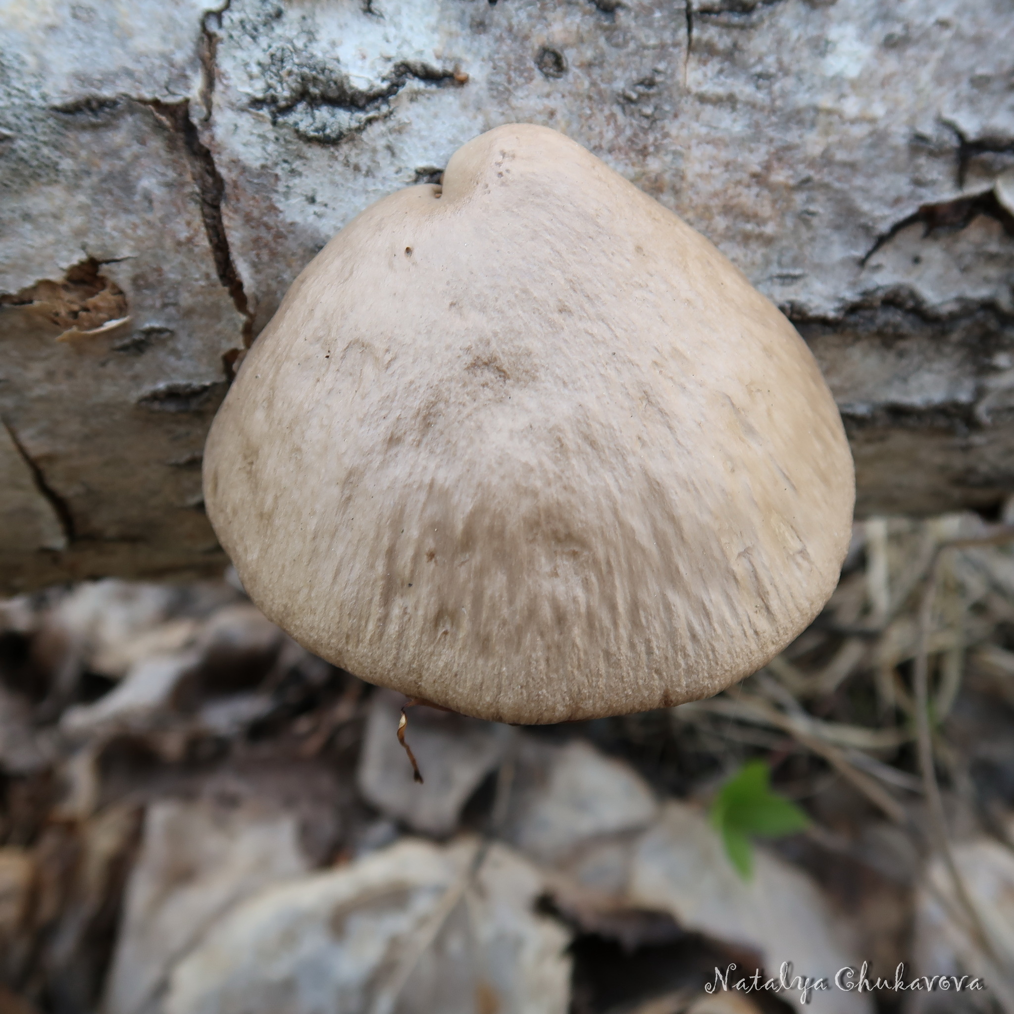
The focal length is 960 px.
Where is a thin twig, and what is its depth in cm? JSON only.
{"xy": [405, 725], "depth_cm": 11.9}
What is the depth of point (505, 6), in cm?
12.0
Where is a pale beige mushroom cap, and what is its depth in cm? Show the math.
Pixel: (533, 449)
Edge pixels: (234, 383), (848, 520)
Size in the image = sqrt((848 - 234)^2 + (520 - 383)^2) = 629 px
Physical size: about 6.9 cm
Distance = focal length * physical size / size in the image = 960 * 6.9 / 629 = 10.5 cm
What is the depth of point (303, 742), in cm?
20.9
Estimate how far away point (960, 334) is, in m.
0.140
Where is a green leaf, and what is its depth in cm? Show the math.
Pixel: (752, 813)
Edge pixels: (739, 874), (765, 763)
Size in the image = sqrt((765 - 739)^2 + (874 - 763)^2) = 114 px
Physical size: about 2.0 cm
Distance = focal length * physical size / size in the image = 960 * 2.0 / 114 = 16.8 cm
